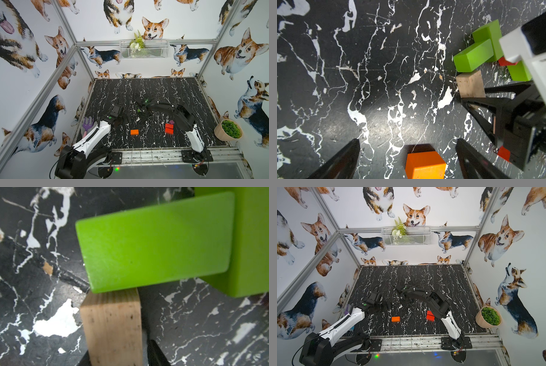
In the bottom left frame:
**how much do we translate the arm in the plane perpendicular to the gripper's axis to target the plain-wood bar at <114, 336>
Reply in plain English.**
Jog 1.0 centimeters to the left and 3.7 centimeters up.

